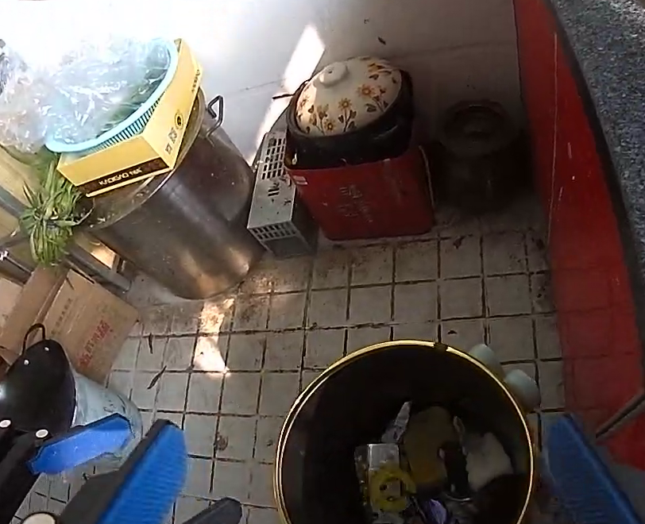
the yellow spool located at column 389, row 481 z-depth = 564 mm
the point at column 558, row 244 z-depth = 689 mm
the point at column 85, row 156 z-depth = 838 mm
the point at column 16, row 321 z-depth = 1117 mm
